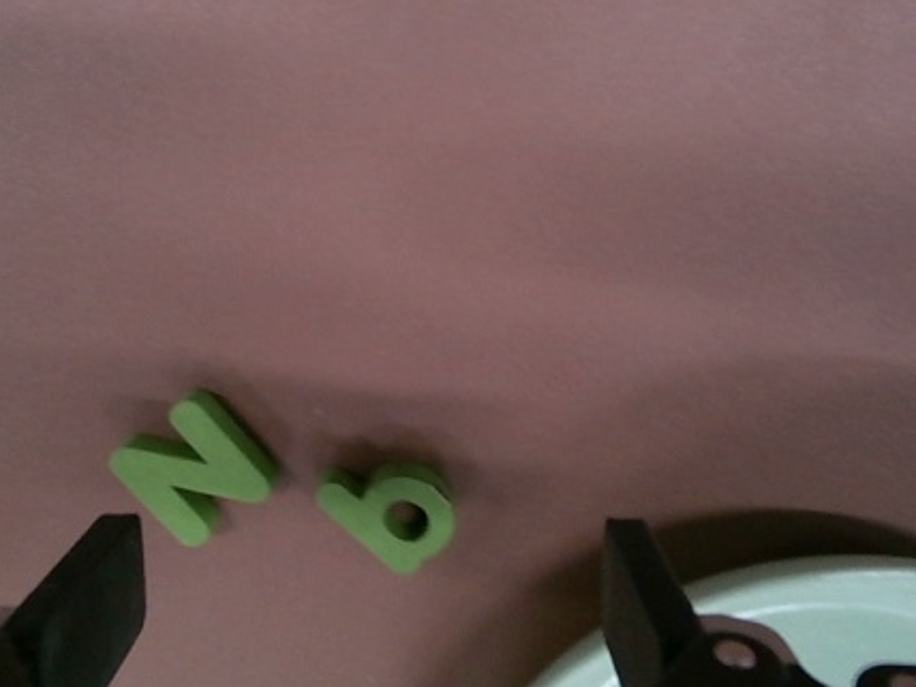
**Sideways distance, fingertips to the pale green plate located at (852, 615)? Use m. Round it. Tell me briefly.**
0.12m right to line up with the pale green plate.

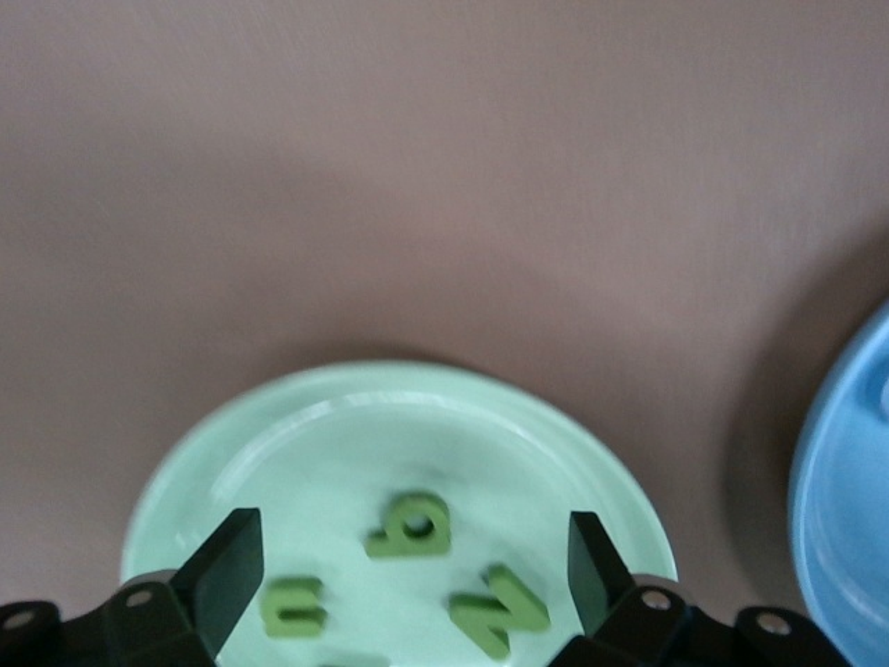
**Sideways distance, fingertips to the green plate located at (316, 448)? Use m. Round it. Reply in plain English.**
0.04m left to line up with the green plate located at (316, 448).

